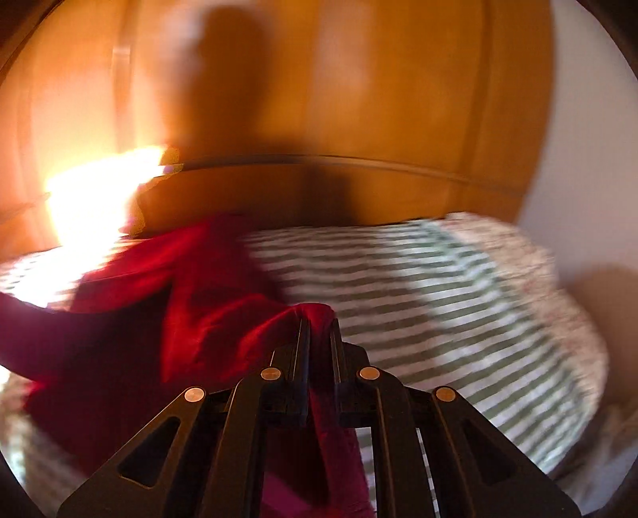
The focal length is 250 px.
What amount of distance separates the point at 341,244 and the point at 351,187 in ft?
0.444

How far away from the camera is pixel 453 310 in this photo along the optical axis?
379 mm

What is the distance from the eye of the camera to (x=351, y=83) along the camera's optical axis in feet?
1.139

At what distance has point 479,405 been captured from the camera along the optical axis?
0.795 ft

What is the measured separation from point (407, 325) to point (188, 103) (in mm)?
519

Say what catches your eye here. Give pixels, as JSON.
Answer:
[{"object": "pale wall", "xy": [578, 140]}, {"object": "red garment", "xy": [168, 303]}]

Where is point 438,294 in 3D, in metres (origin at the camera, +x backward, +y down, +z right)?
(-0.404, 0.043, 0.211)

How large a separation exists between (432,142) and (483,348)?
0.433 m

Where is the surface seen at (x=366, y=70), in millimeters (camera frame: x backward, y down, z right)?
(-330, -355, 85)

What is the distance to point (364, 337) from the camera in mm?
323

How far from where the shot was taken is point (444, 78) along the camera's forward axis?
348 millimetres

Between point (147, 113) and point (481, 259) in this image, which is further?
point (481, 259)

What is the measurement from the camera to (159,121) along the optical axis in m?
0.322

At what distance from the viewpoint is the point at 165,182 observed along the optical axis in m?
0.406

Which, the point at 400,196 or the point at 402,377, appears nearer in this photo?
the point at 402,377

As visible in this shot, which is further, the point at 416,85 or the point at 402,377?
the point at 416,85

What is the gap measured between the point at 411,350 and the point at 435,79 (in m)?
0.511

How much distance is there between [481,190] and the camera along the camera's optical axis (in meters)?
0.590
